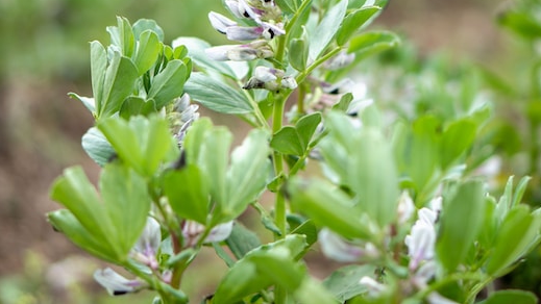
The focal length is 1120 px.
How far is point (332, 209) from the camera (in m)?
0.498
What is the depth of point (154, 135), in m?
0.517
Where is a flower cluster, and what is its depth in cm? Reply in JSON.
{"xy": [251, 32], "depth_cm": 58.7}
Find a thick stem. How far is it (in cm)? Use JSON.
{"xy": [278, 167], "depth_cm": 63.2}
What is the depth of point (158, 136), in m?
0.518
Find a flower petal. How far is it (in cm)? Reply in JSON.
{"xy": [116, 282], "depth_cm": 55.5}
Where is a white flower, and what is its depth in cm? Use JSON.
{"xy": [240, 51], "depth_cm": 58.7}
